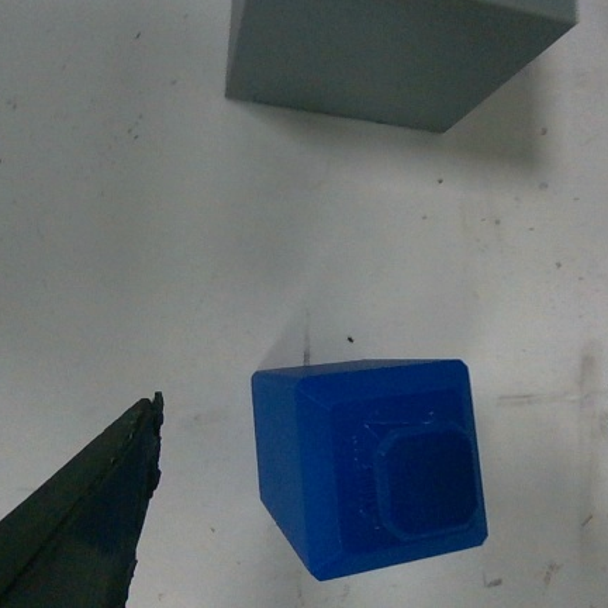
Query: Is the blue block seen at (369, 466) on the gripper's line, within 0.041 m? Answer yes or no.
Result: yes
